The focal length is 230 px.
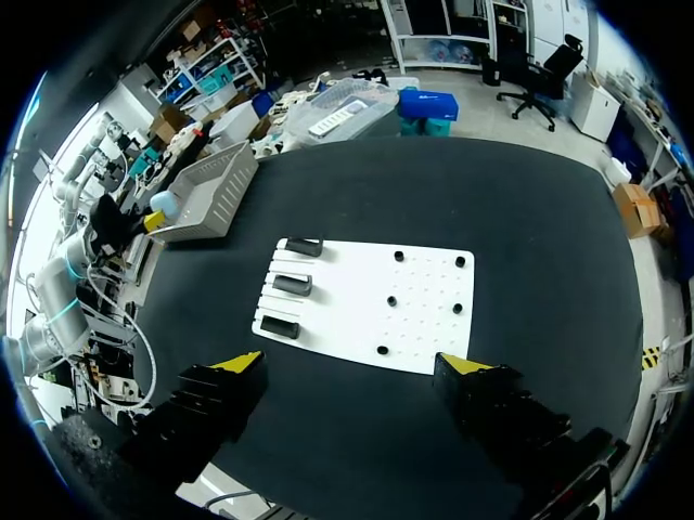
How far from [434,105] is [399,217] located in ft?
3.59

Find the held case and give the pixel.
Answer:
(164, 202)

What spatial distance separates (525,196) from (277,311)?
1.433 feet

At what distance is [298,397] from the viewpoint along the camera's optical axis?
10.58 inches

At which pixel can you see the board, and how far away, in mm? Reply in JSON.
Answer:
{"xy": [369, 298], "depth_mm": 287}

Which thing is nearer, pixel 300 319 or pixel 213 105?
pixel 300 319

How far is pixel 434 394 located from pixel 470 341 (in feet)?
0.25

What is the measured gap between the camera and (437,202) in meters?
0.32

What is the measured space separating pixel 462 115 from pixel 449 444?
7.151 ft

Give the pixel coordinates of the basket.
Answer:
[211,190]

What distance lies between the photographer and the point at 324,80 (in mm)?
989

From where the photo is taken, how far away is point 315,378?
273mm

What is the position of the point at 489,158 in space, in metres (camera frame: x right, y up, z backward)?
(0.254, 0.209, -0.328)

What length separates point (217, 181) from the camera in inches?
21.73

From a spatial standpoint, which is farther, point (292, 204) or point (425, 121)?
point (425, 121)

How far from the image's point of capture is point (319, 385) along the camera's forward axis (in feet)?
0.88

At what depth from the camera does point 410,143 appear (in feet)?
1.28

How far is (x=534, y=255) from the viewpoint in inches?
9.76

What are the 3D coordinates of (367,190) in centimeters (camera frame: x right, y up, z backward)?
(2.6, 13.9, -36.9)

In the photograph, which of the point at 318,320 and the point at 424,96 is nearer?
the point at 318,320
